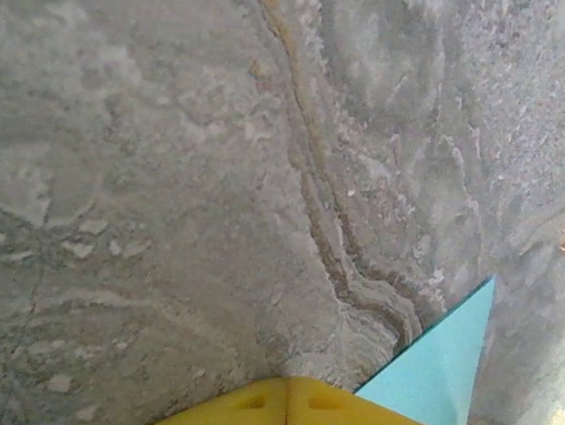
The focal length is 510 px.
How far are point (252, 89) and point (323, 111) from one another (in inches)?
0.59

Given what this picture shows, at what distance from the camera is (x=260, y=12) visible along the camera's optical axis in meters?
0.064

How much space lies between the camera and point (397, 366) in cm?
12.5

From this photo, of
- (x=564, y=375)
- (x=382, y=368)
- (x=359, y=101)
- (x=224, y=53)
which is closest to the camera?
(x=224, y=53)

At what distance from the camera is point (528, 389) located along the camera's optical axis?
243 millimetres

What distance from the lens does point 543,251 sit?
18.6 cm

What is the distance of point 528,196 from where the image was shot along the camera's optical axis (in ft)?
0.508

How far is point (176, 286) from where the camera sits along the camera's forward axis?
0.068m

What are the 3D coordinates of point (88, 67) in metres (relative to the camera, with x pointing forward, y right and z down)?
(0.051, -0.020, -0.015)

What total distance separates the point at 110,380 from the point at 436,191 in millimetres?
78

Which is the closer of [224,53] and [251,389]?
[224,53]

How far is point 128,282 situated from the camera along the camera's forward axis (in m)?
0.062

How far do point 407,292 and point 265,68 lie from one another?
0.070 m

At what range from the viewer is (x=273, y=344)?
87 mm

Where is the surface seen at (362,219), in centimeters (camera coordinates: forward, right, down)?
(9.4, 1.5, 0.1)

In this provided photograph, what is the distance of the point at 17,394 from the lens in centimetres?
5.6

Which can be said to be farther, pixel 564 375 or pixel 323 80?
pixel 564 375

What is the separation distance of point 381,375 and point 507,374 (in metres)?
0.112

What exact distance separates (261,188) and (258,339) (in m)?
0.026

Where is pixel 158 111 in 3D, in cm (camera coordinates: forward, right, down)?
(5.8, -1.4, -1.2)

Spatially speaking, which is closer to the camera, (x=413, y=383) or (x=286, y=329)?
(x=286, y=329)

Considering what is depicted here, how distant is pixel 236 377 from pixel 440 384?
0.304ft

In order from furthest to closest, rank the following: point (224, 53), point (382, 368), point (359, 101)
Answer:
point (382, 368) > point (359, 101) > point (224, 53)
